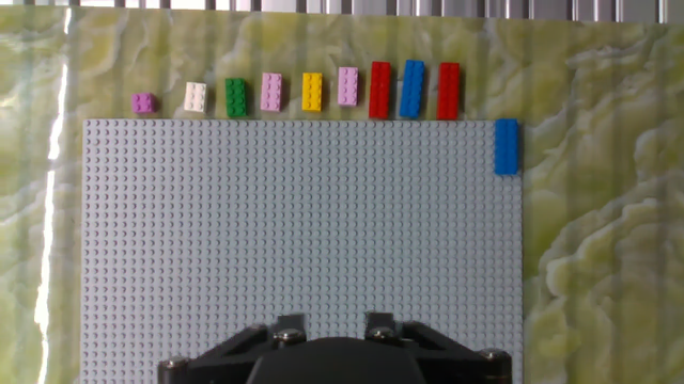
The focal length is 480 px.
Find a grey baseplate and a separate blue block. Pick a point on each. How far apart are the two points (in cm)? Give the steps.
Grey baseplate: at (299, 235), depth ≈ 41.8 cm
Separate blue block: at (506, 146), depth ≈ 41.4 cm
Offset in the image plane ≈ 19.3 cm
Depth offset = 41.8 - 41.4 = 0.4 cm
Straight-line distance = √(offset in the image plane² + depth offset²) = √(19.3² + 0.4²) = 19.3 cm
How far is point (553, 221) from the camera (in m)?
0.423
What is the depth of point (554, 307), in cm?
42.2
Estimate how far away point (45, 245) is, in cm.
41.8
